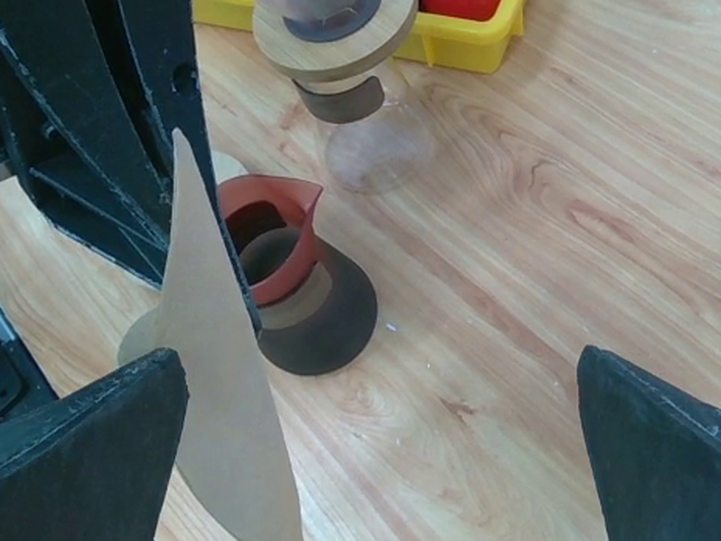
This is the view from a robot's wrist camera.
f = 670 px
**What's the depth of the point at 180,6 in this frame? Answer in a sentence.**
The camera is 16.7 centimetres from the point at 180,6.

**How far off is the point at 422,118 from whoever took this picture? Tell me briefly.**
About 51.9 centimetres from the camera.

**Which is closer to the camera if you compare the point at 13,515 and the point at 65,104? Answer in a sentence.**
The point at 13,515 is the nearer one.

**How far is the point at 70,50 from where the picture was taken? Tell me briefly.**
Estimated at 15.5 centimetres.

**How much extra depth does the point at 25,265 have over the point at 177,8? Answer in a sentence.**
Depth difference is 39.9 centimetres.

